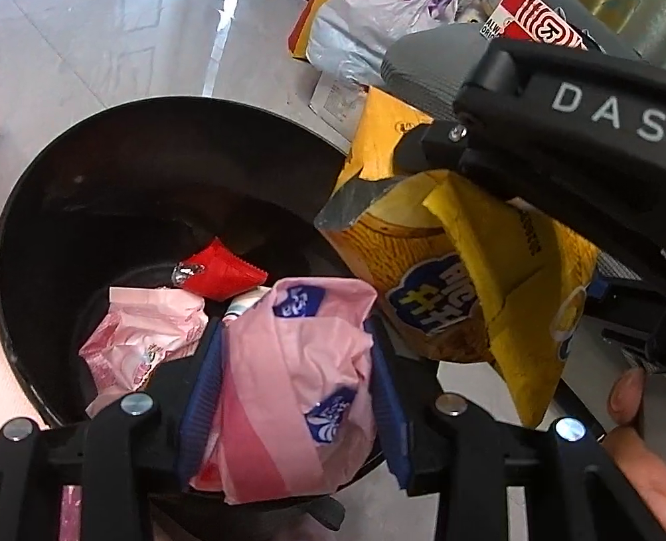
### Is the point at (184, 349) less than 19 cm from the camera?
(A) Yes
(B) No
B

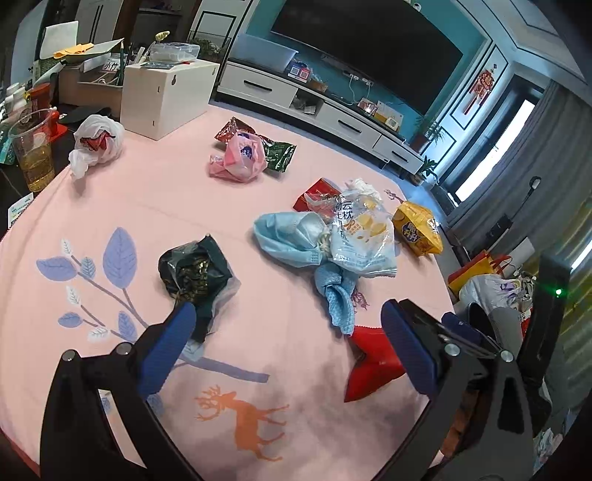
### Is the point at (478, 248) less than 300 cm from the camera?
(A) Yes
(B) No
A

